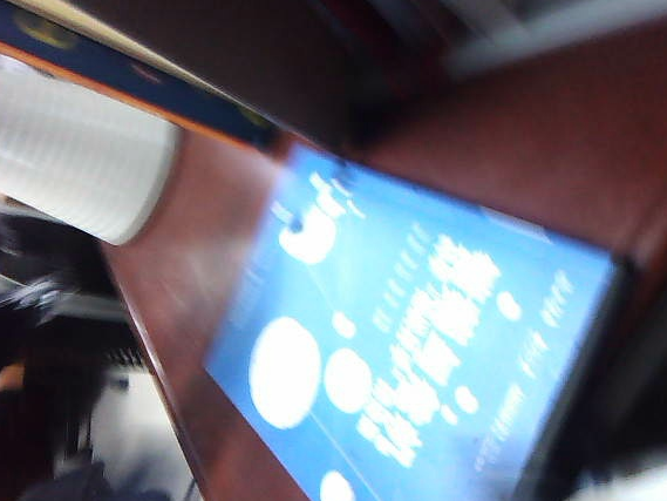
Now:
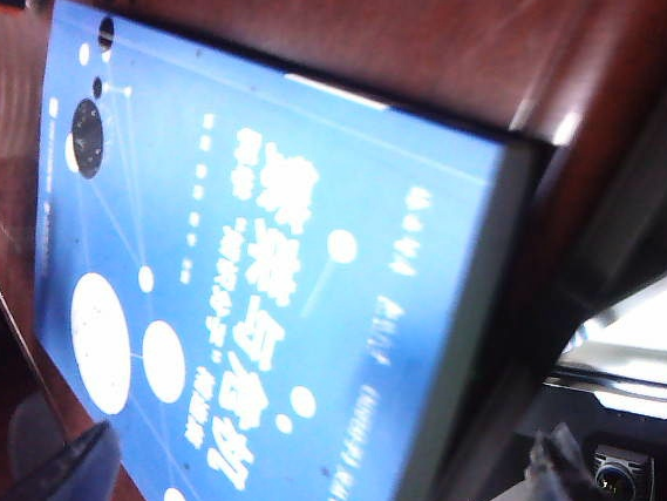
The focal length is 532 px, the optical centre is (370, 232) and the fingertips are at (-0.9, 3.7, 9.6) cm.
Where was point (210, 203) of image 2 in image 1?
[407, 275]
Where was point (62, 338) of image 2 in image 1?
[237, 367]
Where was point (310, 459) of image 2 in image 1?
[466, 439]
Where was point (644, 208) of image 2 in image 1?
out of view
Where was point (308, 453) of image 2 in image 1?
[468, 435]
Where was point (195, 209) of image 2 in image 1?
[393, 277]
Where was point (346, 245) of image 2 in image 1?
[509, 305]
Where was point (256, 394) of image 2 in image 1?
[431, 401]
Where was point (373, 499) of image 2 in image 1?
[515, 457]
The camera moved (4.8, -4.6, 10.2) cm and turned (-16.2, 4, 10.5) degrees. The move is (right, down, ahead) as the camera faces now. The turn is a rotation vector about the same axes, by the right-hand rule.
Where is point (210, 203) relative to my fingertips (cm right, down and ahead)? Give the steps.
Same point in image 1: (407, 275)
Lens distortion: small
With the camera's turn undone = (407, 275) rotated by (16.2, -4, -10.5) degrees = (363, 120)
Disparity in x = 363 - 210 = 153 px
Pixels from centre = 363 - 370 = -7 px
Depth = (focal length · move right - pixels from centre · move ahead) / disparity = (532 · 4.8 - (-7) · 10.2) / 153 = (2553.6 - (-71.4)) / 153 = 2625 / 153 = 17.2 cm
Right of the camera = (x - centre x) · depth / focal length = (210 - 370) · 17.2 / 532 = -5.2 cm
Down from the camera = (y - centre y) · depth / focal length = (203 - 232) · 17.2 / 532 = -0.9 cm
Offset = (right, down, depth) - fingertips = (-5.2, -0.9, 17.2) - (-0.9, 3.7, 9.6) = (-4.3, -4.6, 7.6) cm
Between the fingers? no
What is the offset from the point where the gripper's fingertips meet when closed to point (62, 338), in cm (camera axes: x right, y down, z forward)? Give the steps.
Same point in image 1: (237, 367)
Lens distortion: small
With the camera's turn undone = (237, 367) rotated by (16.2, -4, -10.5) degrees = (215, 240)
Disparity in x = 215 - 62 = 153 px
Pixels from centre = 215 - 370 = -155 px
Depth = (focal length · move right - pixels from centre · move ahead) / disparity = (532 · 4.8 - (-155) · 10.2) / 153 = (2553.6 - (-1581)) / 153 = 4134.6 / 153 = 27.0 cm
Right of the camera ≈ -15.5 cm
Down from the camera ≈ 5.3 cm
Offset = (right, down, depth) - fingertips = (-15.5, 5.3, 27.0) - (-0.9, 3.7, 9.6) = (-14.6, 1.6, 17.4) cm
Between the fingers? no
